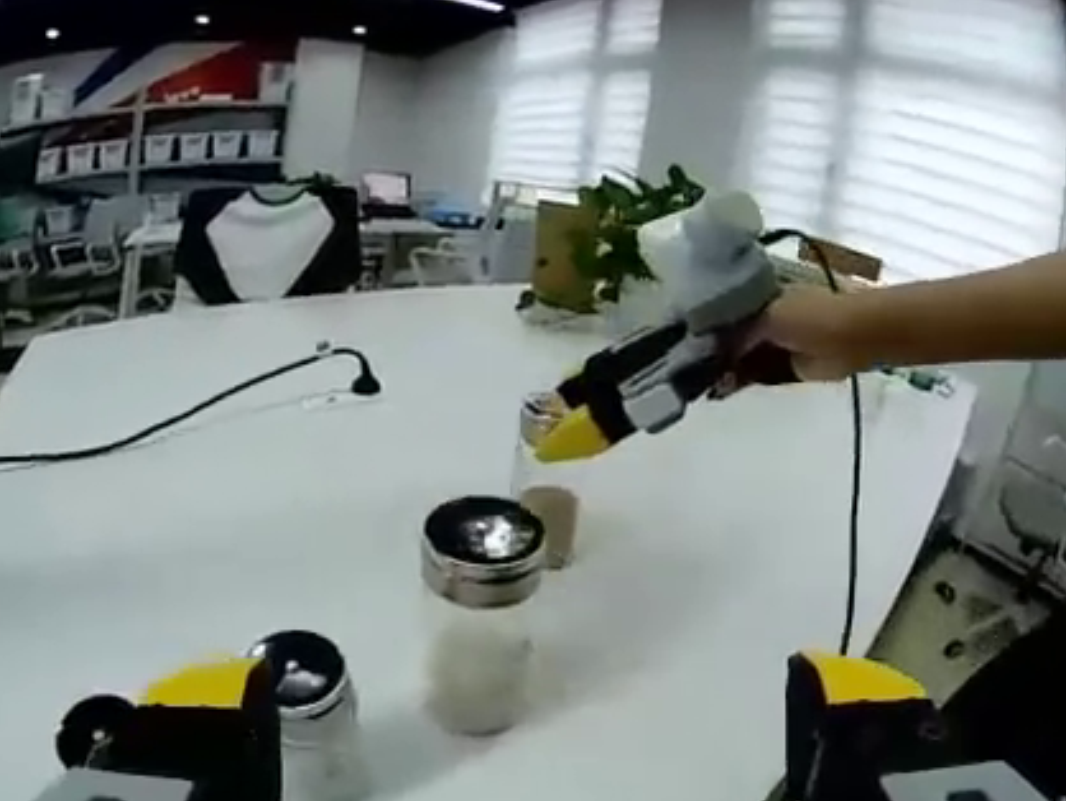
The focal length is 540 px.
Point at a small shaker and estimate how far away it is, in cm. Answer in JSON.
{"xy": [312, 682], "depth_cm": 17.1}
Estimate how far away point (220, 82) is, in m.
3.414
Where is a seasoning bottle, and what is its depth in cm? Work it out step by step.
Pixel: (483, 542)
Edges: (429, 616), (531, 616)
Apparent size = 531 - 429 = 102 px
True size ≈ 4.4 cm
Depth = focal length · true size / apparent size = 540 · 4.4 / 102 = 23.3 cm
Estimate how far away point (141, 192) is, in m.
3.311
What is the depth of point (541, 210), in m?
1.238
